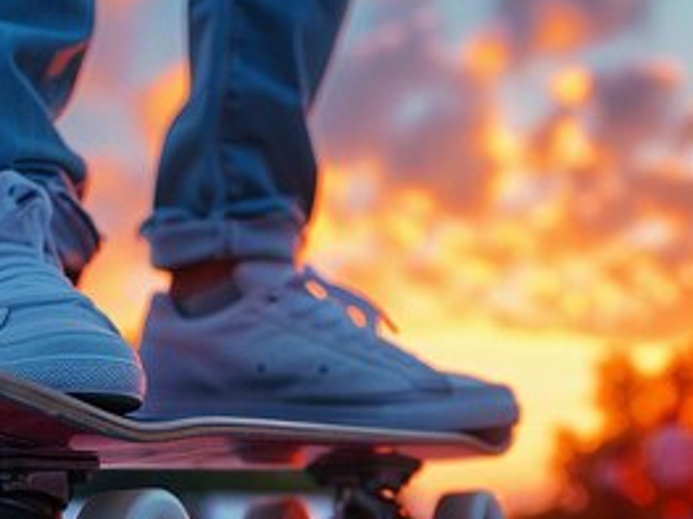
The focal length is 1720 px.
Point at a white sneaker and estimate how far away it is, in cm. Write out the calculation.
Pixel: (304, 362)
Opposite edges: (146, 333), (515, 401)
Size in pixels = sqrt((515 - 146)^2 + (401 - 333)^2) = 375 px
Actual size: about 31.2 cm
Distance from the camera = focal length * actual size / size in pixels = 1720 * 31.2 / 375 = 143.1 cm
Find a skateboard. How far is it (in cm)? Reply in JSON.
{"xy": [59, 462], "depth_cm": 117.3}
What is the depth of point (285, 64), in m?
1.464
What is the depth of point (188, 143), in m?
1.442
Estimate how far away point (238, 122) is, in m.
1.437
